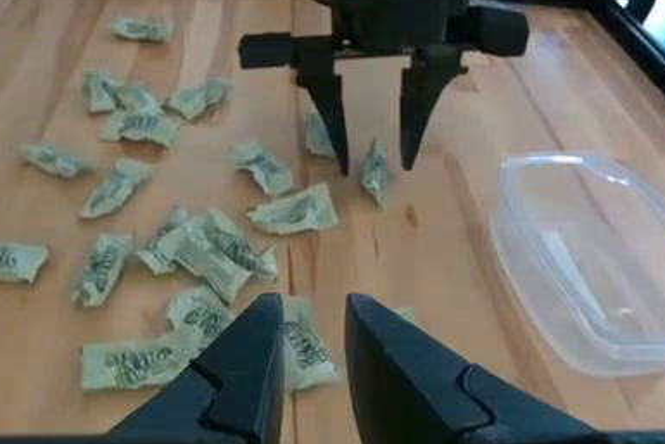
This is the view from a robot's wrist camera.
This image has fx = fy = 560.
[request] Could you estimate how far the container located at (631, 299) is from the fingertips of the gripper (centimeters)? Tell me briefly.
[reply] My estimate: 31 cm.
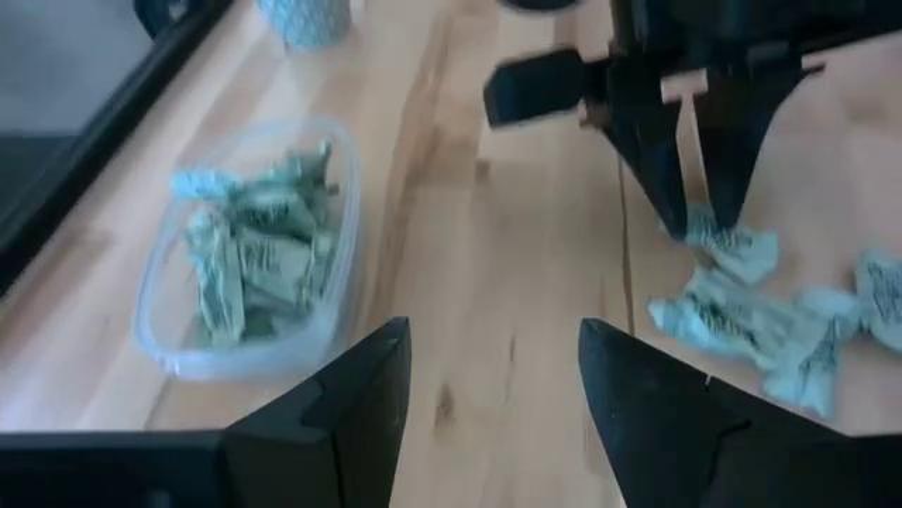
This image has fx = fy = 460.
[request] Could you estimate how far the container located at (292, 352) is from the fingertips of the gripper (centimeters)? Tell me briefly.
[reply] My estimate: 12 cm.
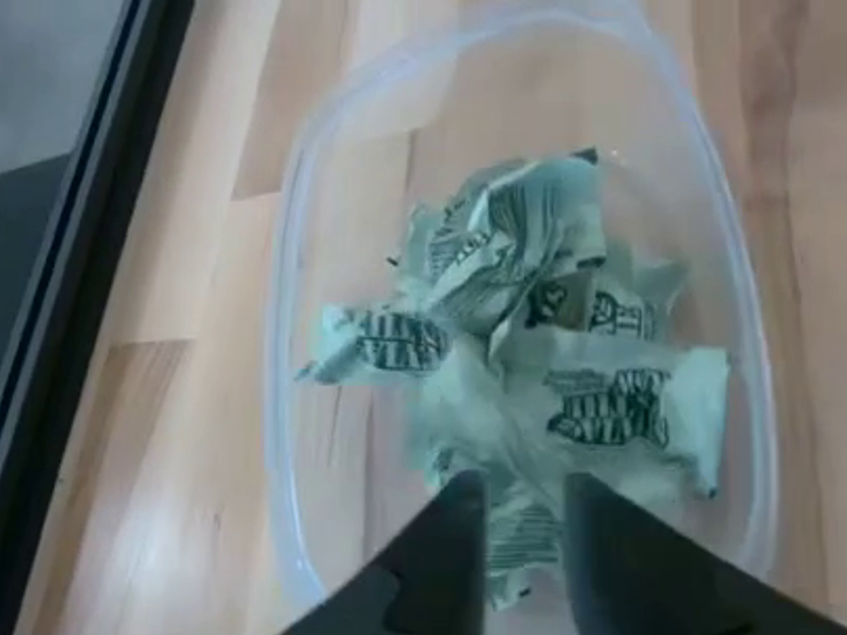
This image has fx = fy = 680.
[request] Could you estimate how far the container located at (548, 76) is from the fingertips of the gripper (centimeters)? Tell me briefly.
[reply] My estimate: 15 cm.
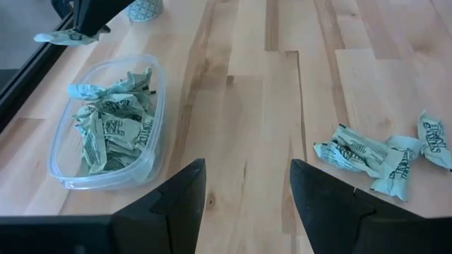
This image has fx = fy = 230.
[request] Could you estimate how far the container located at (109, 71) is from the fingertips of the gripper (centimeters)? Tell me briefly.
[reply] My estimate: 29 cm.
